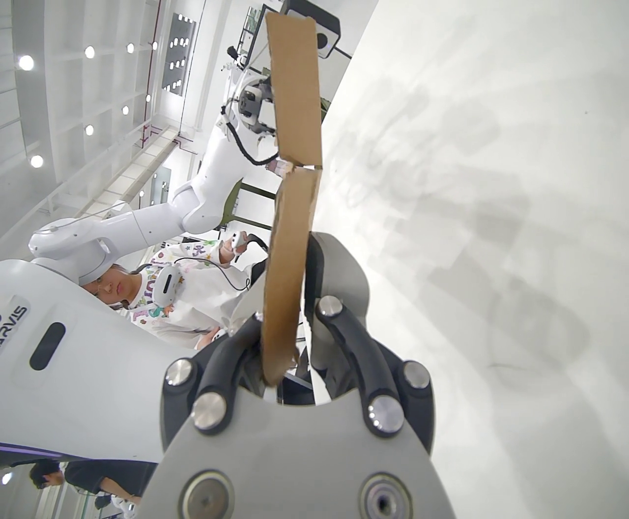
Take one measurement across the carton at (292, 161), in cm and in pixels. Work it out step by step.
True size ≈ 12.8 cm
Edge pixels: (290, 367), (295, 17)
Apparent size = √((295 - 290)² + (367 - 17)²) = 350 px
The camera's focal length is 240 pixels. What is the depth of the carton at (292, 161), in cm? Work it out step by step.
Depth = focal length × true size / apparent size = 240 × 12.8 / 350 = 8.8 cm
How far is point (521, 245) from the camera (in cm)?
16.9
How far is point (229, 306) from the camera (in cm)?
91.8
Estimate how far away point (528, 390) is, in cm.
14.3
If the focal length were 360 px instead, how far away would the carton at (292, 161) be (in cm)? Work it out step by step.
Depth = focal length × true size / apparent size = 360 × 12.8 / 350 = 13.2 cm
